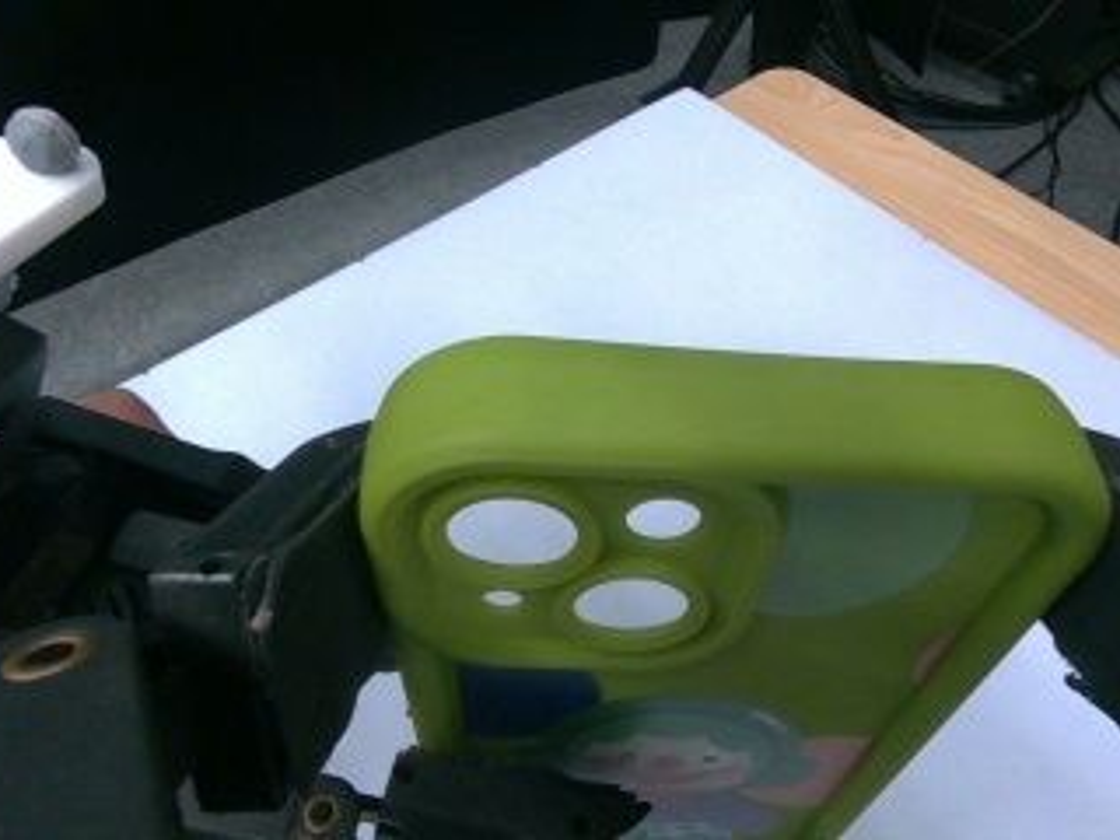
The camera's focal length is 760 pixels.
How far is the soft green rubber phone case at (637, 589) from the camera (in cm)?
7.8
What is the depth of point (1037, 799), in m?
0.262
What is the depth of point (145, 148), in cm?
100.9
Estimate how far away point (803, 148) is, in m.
0.503
